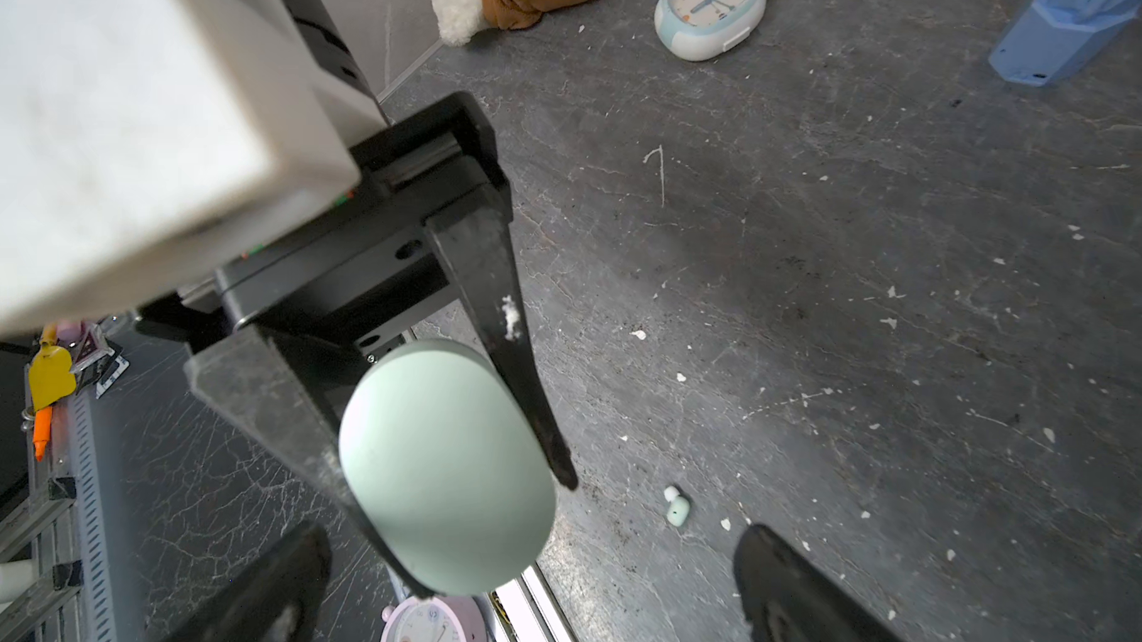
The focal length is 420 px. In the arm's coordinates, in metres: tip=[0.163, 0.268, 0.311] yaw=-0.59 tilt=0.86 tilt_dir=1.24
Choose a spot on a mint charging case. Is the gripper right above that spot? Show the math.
Mint charging case: at (445, 466)
Spot straight below the gripper: (538, 538)
Offset right in the picture ~ -0.017 m
Offset up in the picture ~ 0.016 m
Picture right, in the arm's axes = (cos(yaw), sin(yaw)) = (cos(-0.59), sin(-0.59)) = (0.831, -0.556)
Picture up, in the arm's axes = (-sin(yaw), cos(yaw)) = (0.556, 0.831)
Move = offset right * picture right + offset up * picture up = -0.017 * (0.831, -0.556) + 0.016 * (0.556, 0.831) = (-0.005, 0.023) m
New position = tip + move = (0.163, 0.268) + (-0.005, 0.023) = (0.158, 0.291) m
Distance to move = sqrt((-0.005)**2 + 0.023**2) = 0.024 m
Lined up (within 0.02 m)? 0.024 >= 0.02, so no
